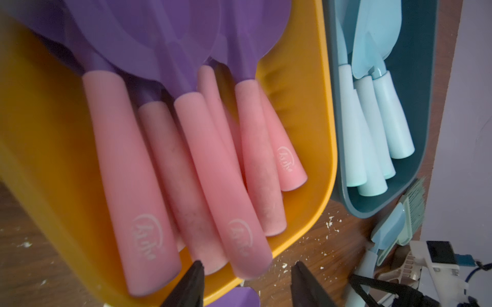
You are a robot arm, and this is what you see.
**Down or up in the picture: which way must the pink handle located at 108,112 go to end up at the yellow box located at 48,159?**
down

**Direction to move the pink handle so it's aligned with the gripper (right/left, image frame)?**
right

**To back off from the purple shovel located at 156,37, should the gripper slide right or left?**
right

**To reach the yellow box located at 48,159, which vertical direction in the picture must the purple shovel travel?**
down

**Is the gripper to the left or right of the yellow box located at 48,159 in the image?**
right

